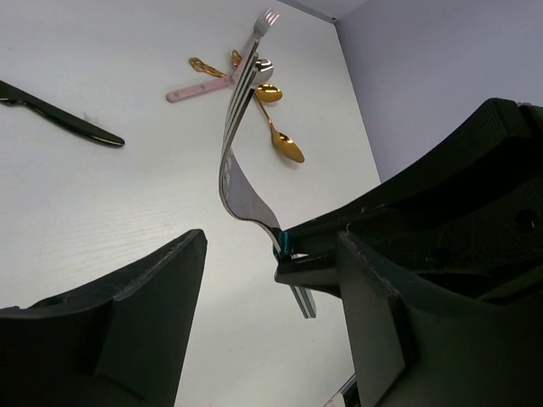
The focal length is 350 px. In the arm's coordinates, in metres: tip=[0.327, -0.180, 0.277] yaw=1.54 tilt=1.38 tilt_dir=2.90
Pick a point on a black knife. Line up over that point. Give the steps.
Black knife: at (13, 96)
Where the gripper would land: (66, 291)
Offset right in the image ≈ -0.083 m
Offset up in the image ≈ 0.162 m
Image right, in the arm's axes = (cos(yaw), sin(yaw)) = (cos(1.54), sin(1.54)) = (0.031, 1.000)
Image up, in the arm's axes = (-sin(yaw), cos(yaw)) = (-1.000, 0.031)
Move = offset right × image right + offset up × image up = -0.083 × (0.031, 1.000) + 0.162 × (-1.000, 0.031) = (-0.165, -0.078) m
Goal = tip + move = (0.327, -0.180) + (-0.165, -0.078) = (0.162, -0.258) m
Distance to move = √((-0.165)² + (-0.078)²) = 0.183 m
Lined up before the move (within 0.02 m)? 0.183 ≥ 0.02, so no
